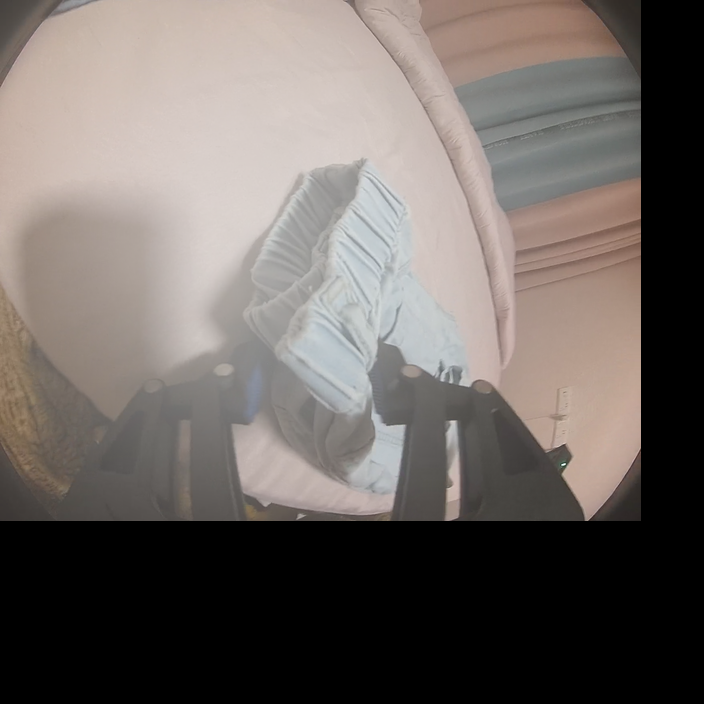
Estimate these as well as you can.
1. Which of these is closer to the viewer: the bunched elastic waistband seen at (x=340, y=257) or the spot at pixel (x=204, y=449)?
the spot at pixel (x=204, y=449)
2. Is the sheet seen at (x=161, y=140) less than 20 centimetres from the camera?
yes
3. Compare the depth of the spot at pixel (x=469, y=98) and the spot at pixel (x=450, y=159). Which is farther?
the spot at pixel (x=469, y=98)
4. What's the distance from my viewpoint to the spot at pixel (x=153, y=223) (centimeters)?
roughly 8.3 centimetres
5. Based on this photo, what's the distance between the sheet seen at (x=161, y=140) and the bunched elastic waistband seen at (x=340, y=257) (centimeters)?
roughly 9.8 centimetres
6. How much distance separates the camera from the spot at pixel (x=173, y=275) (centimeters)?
roughly 8.6 centimetres
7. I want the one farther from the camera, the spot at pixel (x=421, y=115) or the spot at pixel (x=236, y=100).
the spot at pixel (x=421, y=115)
